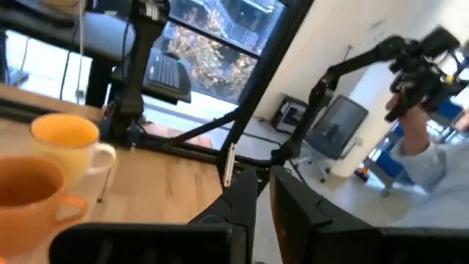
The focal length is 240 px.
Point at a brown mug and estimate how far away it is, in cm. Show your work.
Pixel: (33, 180)
Edges: (43, 158), (43, 240)
Apparent span = 240 - 158 = 82 px
Actual span ~ 10.6 cm
Distance = focal length * actual span / apparent span = 240 * 10.6 / 82 = 31.0 cm
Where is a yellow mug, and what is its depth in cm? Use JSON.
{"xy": [64, 132], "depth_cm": 37.1}
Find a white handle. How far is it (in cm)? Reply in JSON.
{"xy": [105, 147], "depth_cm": 50.7}
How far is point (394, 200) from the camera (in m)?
3.727
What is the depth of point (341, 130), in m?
3.404
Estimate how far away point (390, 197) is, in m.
3.771
